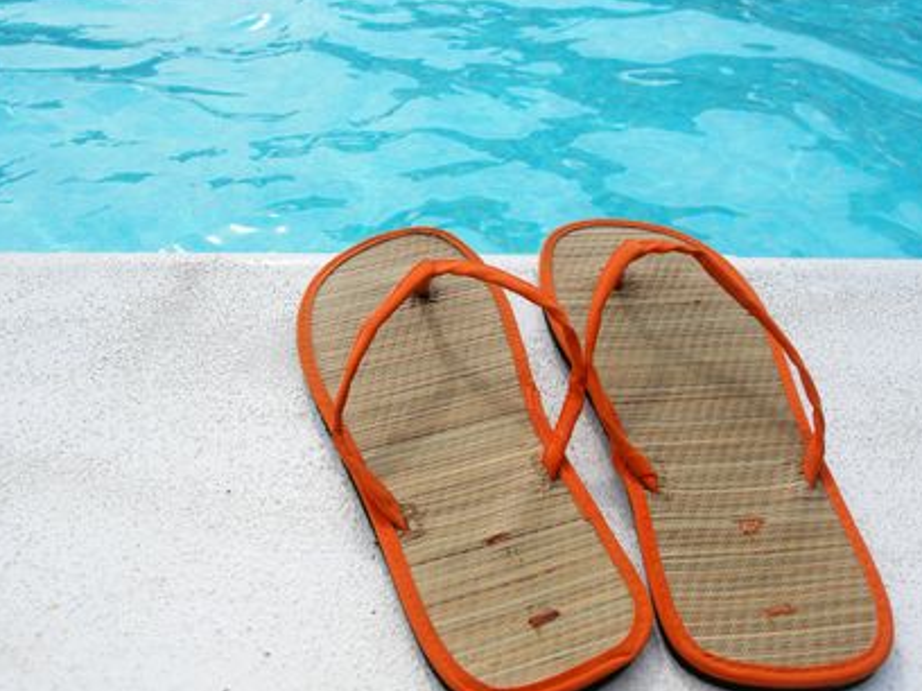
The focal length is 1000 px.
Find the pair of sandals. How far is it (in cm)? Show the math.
Position in the image: (525, 500)
Opposite edges: (308, 292), (886, 649)
Span in pixels = √((886 − 308)² + (649 − 292)²) = 679 px
True span ≈ 28.3 cm
Distance from the camera = focal length × true span ÷ span in pixels = 1000 × 28.3 ÷ 679 = 41.7 cm
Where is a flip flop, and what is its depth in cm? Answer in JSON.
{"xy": [466, 473], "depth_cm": 42.1}
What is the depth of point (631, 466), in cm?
41.7
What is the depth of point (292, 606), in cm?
39.0
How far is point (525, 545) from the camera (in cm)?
39.5
